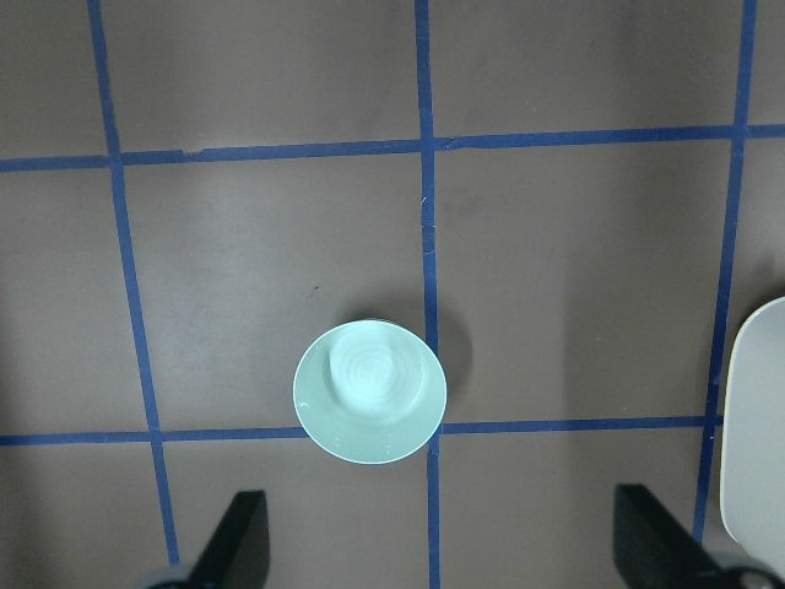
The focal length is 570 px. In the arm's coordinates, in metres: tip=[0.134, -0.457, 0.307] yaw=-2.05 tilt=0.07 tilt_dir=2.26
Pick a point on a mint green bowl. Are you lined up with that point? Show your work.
Mint green bowl: at (369, 379)
Where the gripper would land: (420, 299)
Error right in the picture: about -0.044 m
Error up in the picture: about -0.068 m
Picture right, in the arm's axes = (cos(yaw), sin(yaw)) = (cos(-2.05), sin(-2.05)) = (-0.461, -0.887)
Picture up, in the arm's axes = (-sin(yaw), cos(yaw)) = (0.887, -0.461)
Move = error right * picture right + error up * picture up = -0.044 * (-0.461, -0.887) + (-0.068) * (0.887, -0.461) = (-0.040, 0.070) m
Target = tip + move = (0.134, -0.457) + (-0.040, 0.070) = (0.094, -0.387) m
Length of the move = sqrt((-0.040)^2 + 0.070^2) = 0.081 m
Lined up (within 0.02 m)? 0.081 >= 0.02, so no
